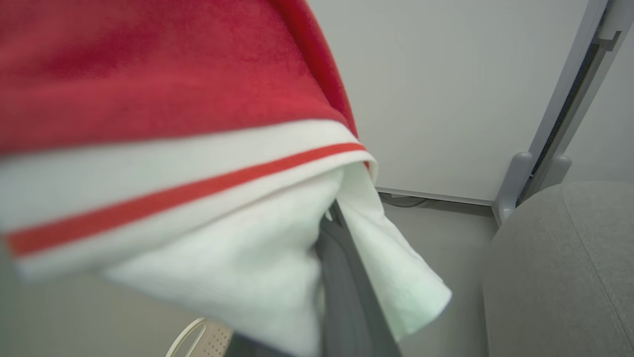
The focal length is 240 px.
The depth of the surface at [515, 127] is 527 millimetres.
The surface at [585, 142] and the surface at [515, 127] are 148 millimetres apart.
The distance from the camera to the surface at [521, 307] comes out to 291 millimetres.
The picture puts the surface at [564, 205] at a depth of 307 millimetres.
